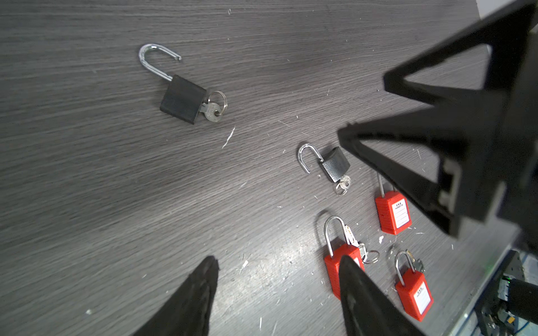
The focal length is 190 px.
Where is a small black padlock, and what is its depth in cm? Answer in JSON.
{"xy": [185, 97], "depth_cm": 16.2}
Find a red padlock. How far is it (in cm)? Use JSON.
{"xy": [413, 289], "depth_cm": 25.2}
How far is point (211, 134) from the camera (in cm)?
18.0
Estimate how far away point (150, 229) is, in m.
0.155
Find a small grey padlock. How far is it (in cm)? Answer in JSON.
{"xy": [335, 163], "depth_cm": 23.3}
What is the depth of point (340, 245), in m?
0.232
